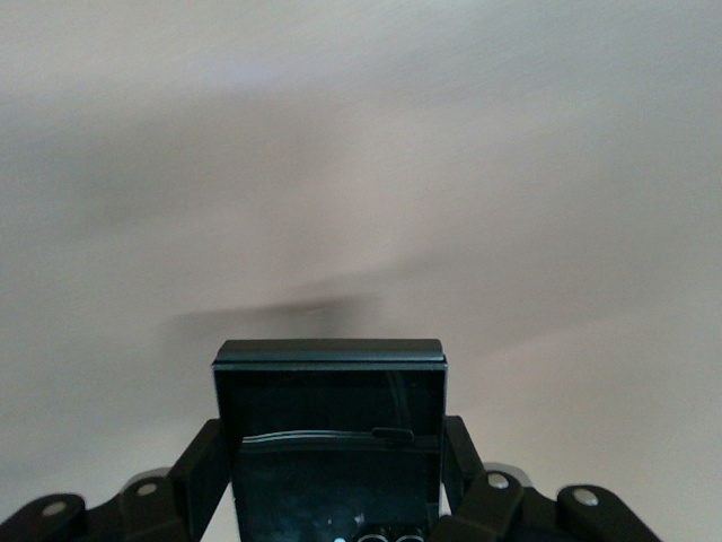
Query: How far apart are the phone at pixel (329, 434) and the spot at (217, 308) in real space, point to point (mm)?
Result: 72
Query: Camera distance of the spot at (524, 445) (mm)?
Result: 245
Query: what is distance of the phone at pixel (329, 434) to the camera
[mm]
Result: 135
